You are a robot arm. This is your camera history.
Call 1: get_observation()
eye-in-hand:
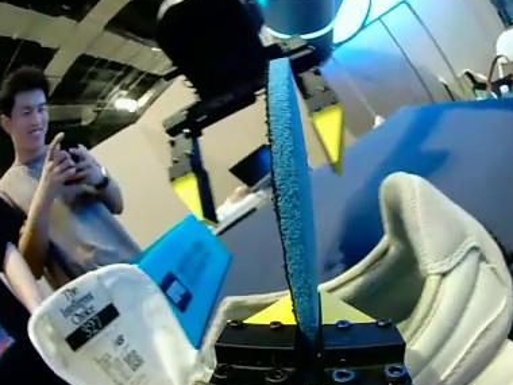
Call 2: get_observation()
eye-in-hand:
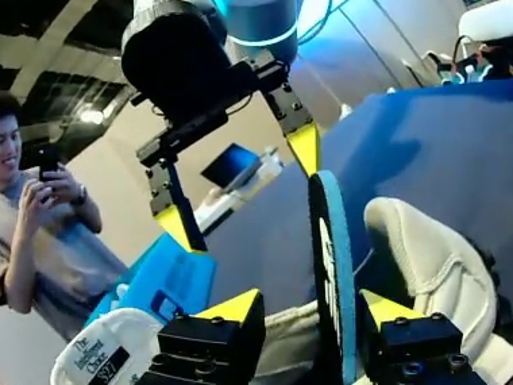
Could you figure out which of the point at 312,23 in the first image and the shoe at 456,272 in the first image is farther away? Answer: the point at 312,23 in the first image
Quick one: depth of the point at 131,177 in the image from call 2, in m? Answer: 2.497m
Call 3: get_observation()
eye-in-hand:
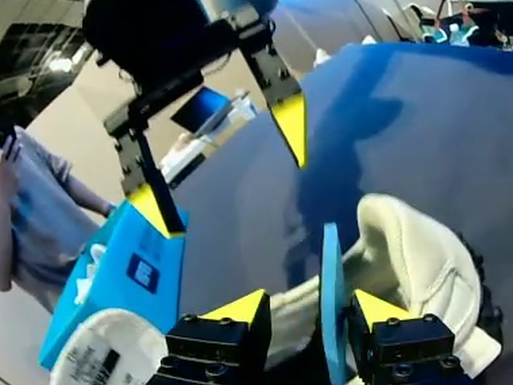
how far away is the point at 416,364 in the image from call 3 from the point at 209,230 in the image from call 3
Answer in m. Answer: 0.482m
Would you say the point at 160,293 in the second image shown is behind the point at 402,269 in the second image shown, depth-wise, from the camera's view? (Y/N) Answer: Y
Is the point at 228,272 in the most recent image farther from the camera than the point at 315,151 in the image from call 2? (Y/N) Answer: Y
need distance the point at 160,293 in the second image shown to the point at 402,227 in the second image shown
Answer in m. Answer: 0.414m
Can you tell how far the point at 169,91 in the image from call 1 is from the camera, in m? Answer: 2.383m
